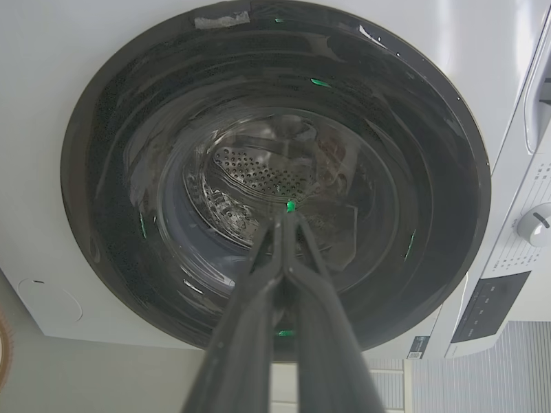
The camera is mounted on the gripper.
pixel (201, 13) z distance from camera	0.298 m
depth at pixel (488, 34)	0.307 m
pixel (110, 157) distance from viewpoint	0.383 m
